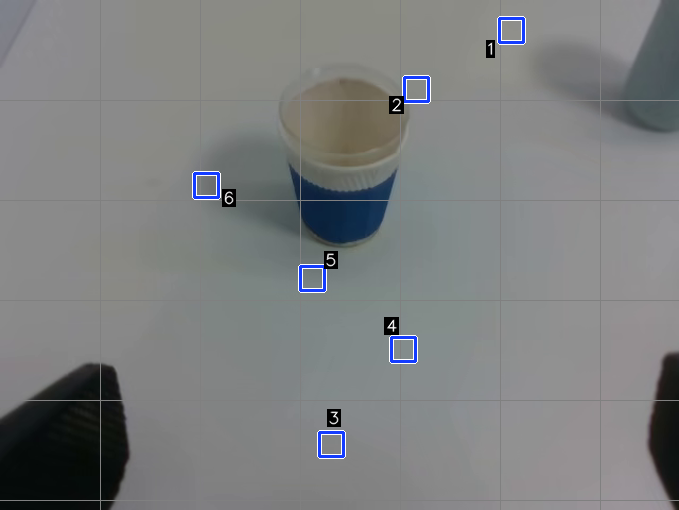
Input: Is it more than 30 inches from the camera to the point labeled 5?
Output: Nope
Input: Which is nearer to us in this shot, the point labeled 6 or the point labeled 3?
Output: The point labeled 3
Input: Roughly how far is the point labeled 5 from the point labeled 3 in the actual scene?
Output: Roughly 4.3 inches
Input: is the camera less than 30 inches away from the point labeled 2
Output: Yep
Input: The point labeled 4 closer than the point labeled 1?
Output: Yep
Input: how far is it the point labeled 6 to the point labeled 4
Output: Roughly 7.4 inches
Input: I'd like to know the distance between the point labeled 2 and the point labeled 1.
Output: Roughly 4.7 inches
